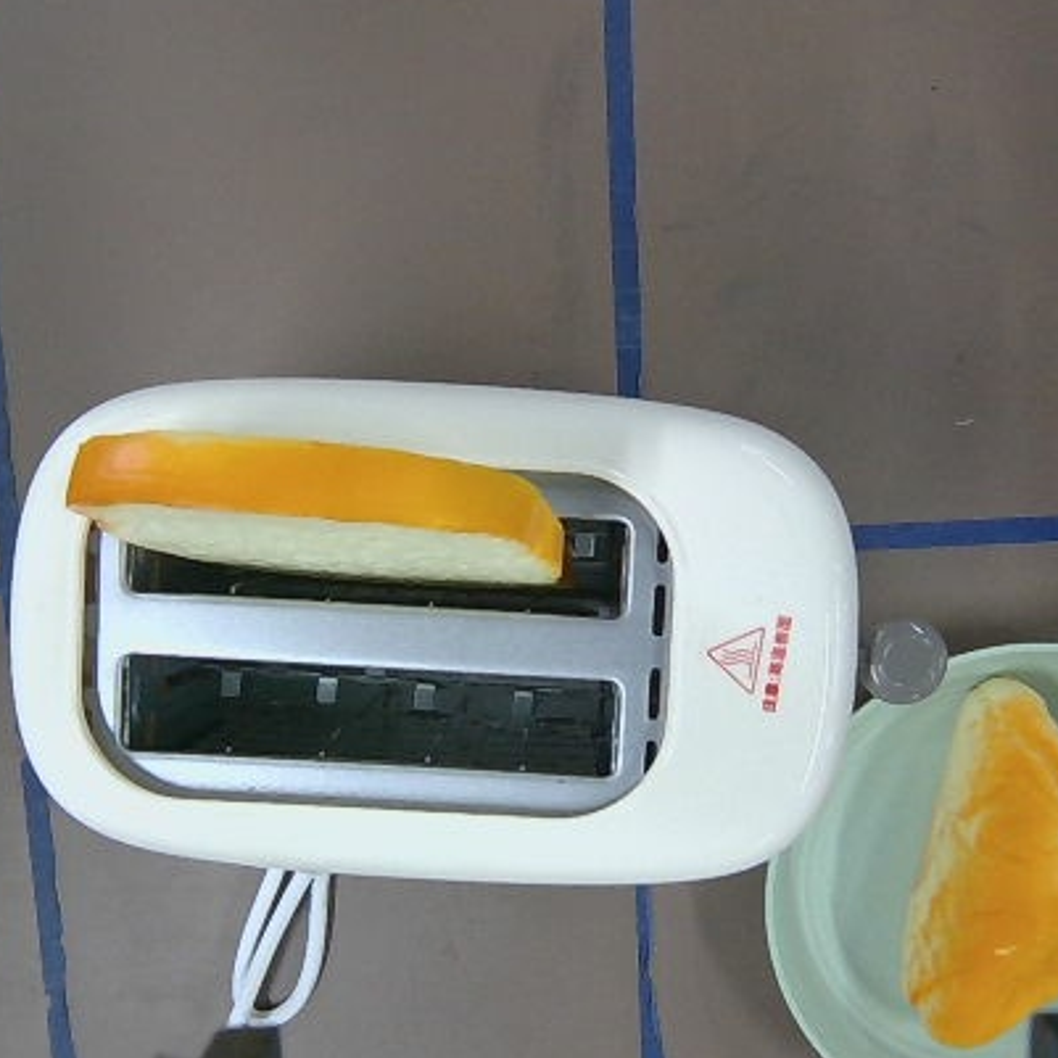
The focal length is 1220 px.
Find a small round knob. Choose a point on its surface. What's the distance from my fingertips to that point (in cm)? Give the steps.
Where the fingertips would meet: at (649, 1051), depth ≈ 16.0 cm
Small round knob: at (908, 660), depth ≈ 33.5 cm
Forward = object depth - fingertip depth = 33.5 - 16.0 = 17.5 cm
Right of the fingertips ≈ 8.3 cm
Down from the fingertips ≈ -4.1 cm
Total distance = √(forward² + right² + down²) = √(17.5² + 8.3² + (-4.1)²) = 19.8 cm
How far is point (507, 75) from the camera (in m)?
0.46
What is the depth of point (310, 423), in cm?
31.5
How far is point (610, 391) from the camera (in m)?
0.47
